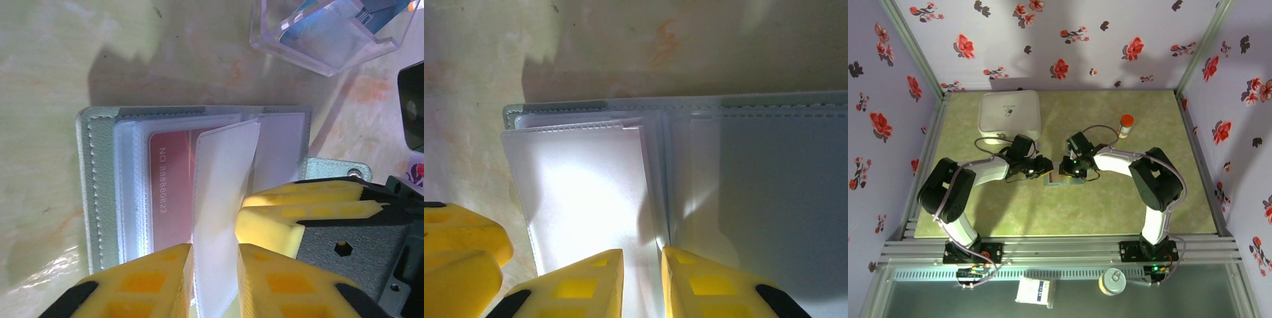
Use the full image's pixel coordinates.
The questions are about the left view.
Operator: what depth is the raised white sleeve page at (222, 172) at
No need to be exact.
Robot: 128 millimetres.
Operator: Of the blue-teal card at (371, 13) and the red-orange card at (169, 192), which sits deeper in the scene?
Robot: The blue-teal card.
Operator: Estimate the distance between the camera and the point at (177, 70). No need to be exact.
Robot: 112 millimetres.
